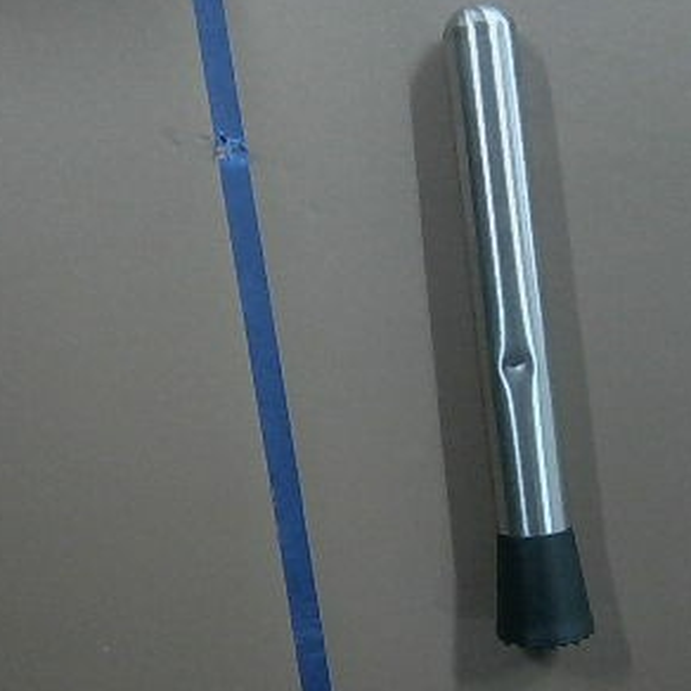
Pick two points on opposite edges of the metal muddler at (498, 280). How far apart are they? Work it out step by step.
Physical size: about 20.6 cm
Endpoints: (462, 10), (547, 646)
Size in pixels = sqrt((547 - 462)^2 + (646 - 10)^2) = 642 px
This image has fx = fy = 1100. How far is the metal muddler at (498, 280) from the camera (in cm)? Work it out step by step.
Depth = focal length * physical size / size in pixels = 1100 * 20.6 / 642 = 35.3 cm
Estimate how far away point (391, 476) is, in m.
0.372
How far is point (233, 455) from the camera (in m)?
0.368
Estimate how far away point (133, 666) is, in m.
0.366
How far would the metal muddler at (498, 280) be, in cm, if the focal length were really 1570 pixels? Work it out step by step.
Depth = focal length * physical size / size in pixels = 1570 * 20.6 / 642 = 50.4 cm
